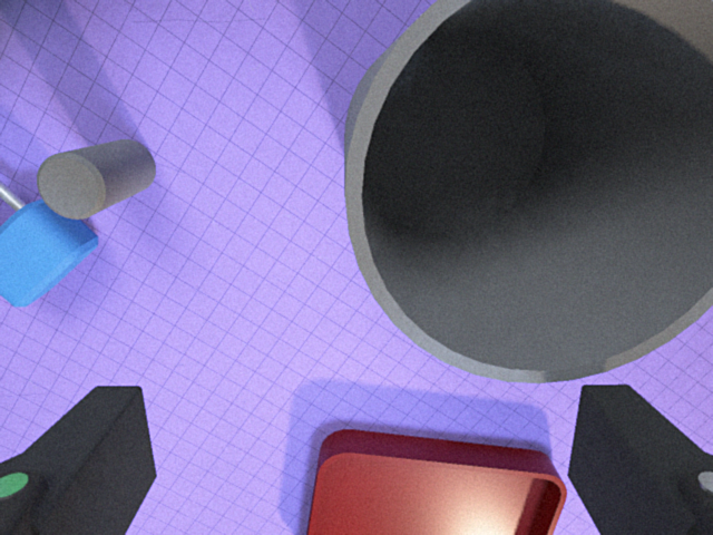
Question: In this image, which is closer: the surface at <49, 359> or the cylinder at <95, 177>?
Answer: Going with the cylinder at <95, 177>.

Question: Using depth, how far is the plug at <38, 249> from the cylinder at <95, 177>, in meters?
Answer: 0.049 m or so.

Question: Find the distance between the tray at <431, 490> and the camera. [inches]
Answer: Close to 9.5 in.

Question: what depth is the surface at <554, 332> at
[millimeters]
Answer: About 112 mm from the camera.

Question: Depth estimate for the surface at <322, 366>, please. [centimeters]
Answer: It's 22.0 cm away.

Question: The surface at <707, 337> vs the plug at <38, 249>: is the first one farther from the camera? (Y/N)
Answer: Y.

